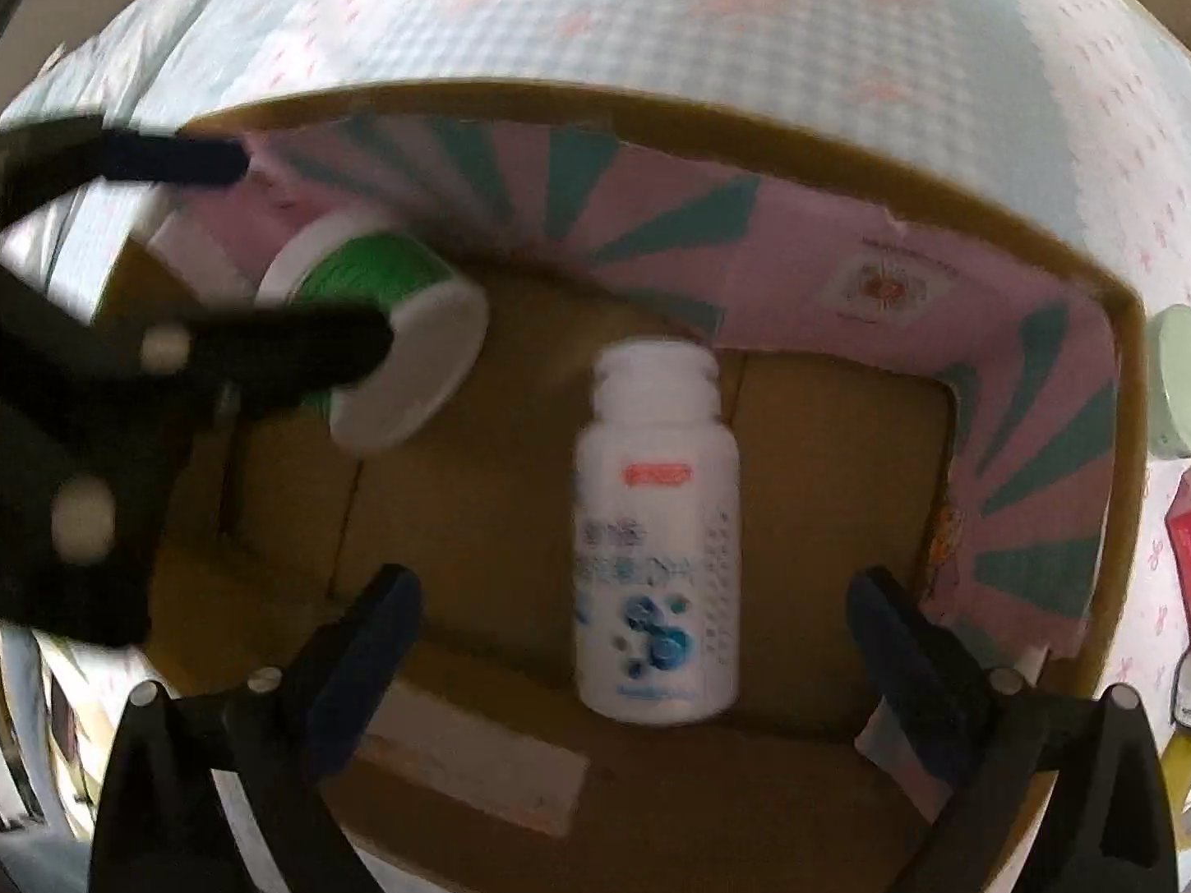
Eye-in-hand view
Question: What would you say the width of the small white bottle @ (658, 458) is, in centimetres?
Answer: 4.7

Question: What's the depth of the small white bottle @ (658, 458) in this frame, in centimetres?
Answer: 13.0

